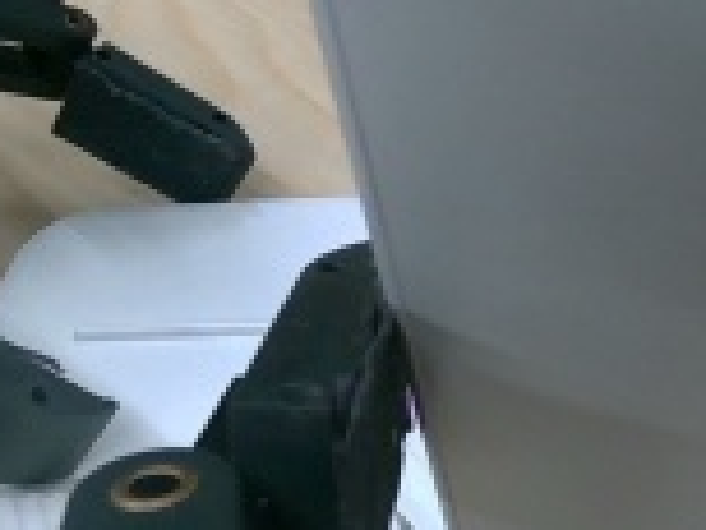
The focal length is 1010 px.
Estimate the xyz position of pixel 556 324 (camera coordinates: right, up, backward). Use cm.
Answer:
(1.7, -0.5, -8.0)

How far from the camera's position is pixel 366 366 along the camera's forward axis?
76 millimetres

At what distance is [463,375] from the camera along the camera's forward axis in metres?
0.086

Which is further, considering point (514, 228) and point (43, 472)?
point (43, 472)

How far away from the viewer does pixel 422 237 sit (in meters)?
0.075

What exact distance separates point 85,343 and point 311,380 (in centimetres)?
14.7

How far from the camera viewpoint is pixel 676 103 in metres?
0.064

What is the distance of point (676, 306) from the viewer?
77 millimetres

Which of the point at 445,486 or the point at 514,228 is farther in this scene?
the point at 445,486

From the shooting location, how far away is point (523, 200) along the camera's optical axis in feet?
0.235

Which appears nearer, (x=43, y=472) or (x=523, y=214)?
(x=523, y=214)

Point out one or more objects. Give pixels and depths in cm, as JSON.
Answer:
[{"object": "post", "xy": [597, 112], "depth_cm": 6.5}]

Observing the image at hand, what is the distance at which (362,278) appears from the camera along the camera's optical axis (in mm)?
91

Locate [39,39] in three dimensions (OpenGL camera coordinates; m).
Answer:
(-0.064, 0.047, -0.221)

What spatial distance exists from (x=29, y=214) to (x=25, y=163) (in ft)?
0.071

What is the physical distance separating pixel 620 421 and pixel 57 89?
0.174m

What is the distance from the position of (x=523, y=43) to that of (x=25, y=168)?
0.769ft

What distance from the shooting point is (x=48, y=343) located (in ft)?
0.700
